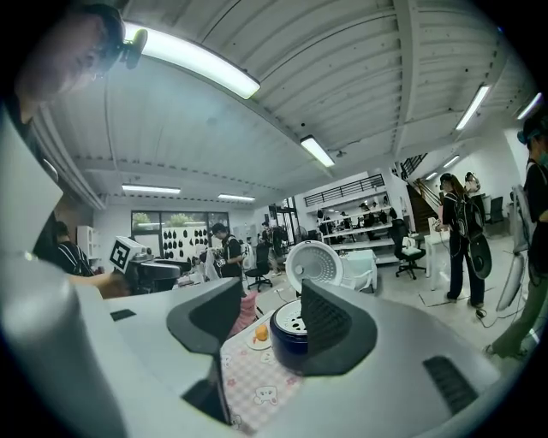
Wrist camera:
Please tell me the depth of the spot at pixel x=217, y=220 as seen from the camera. [feet] Answer: 16.3 feet
Please tell me the depth of the spot at pixel x=306, y=138 as seen from the camera. [feet] Answer: 5.4 feet
Please tell me the depth of the spot at pixel x=322, y=236 as seen from the camera. [feet] Answer: 11.4 feet
Please tell me the depth of the spot at pixel x=233, y=170 as seen from the camera. [feet] Answer: 9.4 feet
Please tell me the depth of the spot at pixel x=300, y=161 as seen from the camera. [feet] Answer: 9.7 feet
